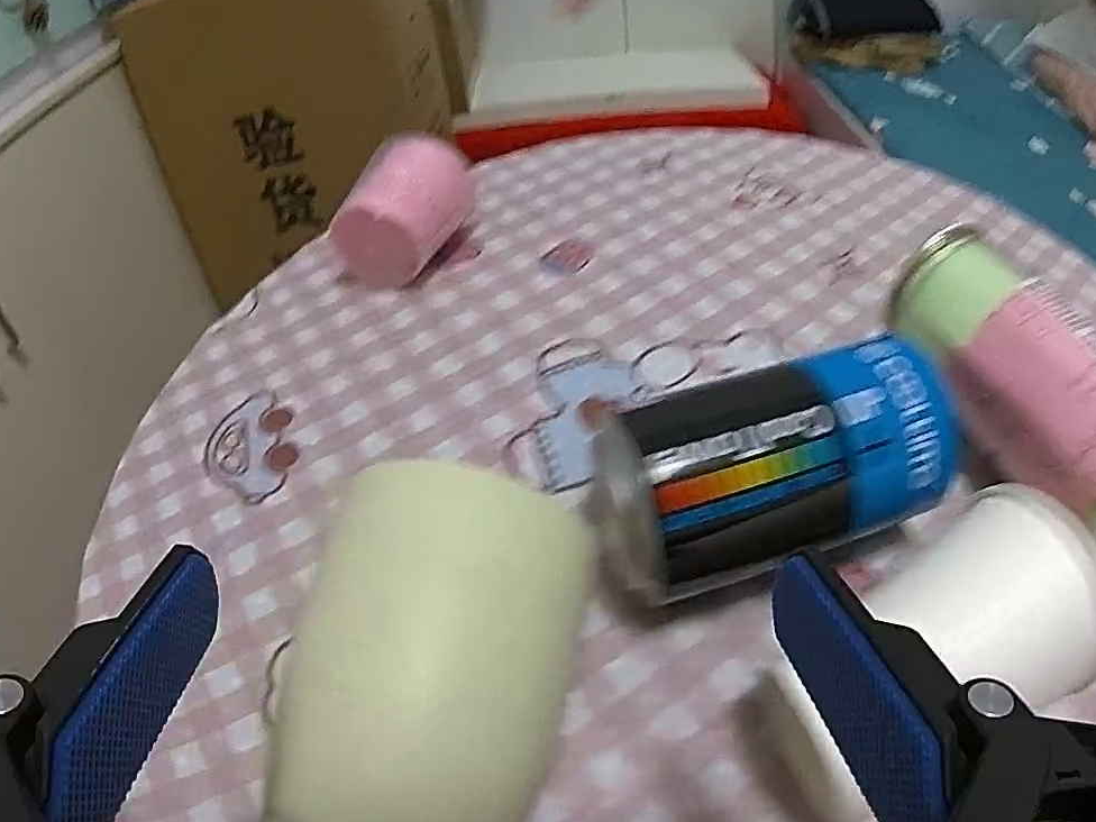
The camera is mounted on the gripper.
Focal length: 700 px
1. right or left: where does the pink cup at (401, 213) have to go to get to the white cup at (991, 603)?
right
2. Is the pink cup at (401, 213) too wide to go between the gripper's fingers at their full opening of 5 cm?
yes
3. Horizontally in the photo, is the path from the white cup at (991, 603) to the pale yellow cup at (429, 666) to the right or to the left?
left
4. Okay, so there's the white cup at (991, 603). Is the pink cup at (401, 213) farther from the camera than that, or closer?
farther
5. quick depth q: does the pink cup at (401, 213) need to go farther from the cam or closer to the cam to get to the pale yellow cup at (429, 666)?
closer
